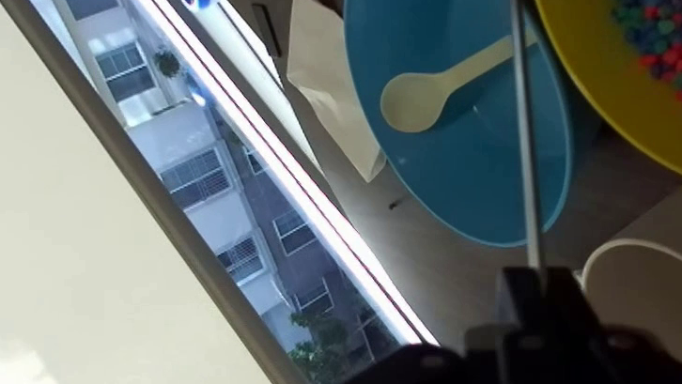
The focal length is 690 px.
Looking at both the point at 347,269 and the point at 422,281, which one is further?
the point at 347,269

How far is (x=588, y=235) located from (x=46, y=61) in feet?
3.380

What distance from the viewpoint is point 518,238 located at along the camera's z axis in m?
0.365

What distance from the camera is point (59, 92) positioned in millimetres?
1172

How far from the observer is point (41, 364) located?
3.083ft

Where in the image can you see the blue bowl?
[453, 182]

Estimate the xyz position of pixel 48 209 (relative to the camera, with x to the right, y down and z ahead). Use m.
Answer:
(-0.426, 0.029, 1.063)

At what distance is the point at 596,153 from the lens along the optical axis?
376mm

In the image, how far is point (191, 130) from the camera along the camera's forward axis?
1.413 m

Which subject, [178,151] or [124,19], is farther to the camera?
[124,19]

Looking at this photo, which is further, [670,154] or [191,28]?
[191,28]

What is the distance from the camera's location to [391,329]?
3.897 ft

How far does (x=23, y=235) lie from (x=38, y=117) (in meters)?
0.208

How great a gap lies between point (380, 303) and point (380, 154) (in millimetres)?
648

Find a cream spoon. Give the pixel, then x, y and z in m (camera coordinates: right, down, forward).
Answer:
[416, 104], at (0.047, -0.053, 0.423)

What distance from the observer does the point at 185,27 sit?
1.383 meters

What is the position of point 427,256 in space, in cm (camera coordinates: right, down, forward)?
(7.8, 5.8, 60.5)

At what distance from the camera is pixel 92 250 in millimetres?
1035

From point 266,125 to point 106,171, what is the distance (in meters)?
0.300
